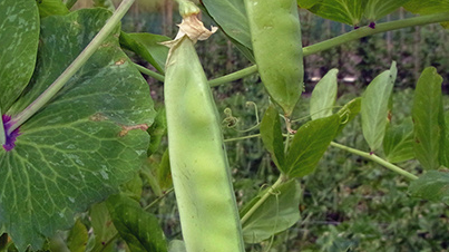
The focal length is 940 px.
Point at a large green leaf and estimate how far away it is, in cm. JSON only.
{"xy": [66, 137], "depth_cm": 27.2}
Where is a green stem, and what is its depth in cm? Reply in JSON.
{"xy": [117, 12], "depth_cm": 26.1}
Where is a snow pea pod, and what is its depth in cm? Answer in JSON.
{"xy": [205, 191], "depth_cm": 26.5}
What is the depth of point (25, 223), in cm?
26.3
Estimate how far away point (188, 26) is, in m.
0.271
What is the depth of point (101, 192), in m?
0.271
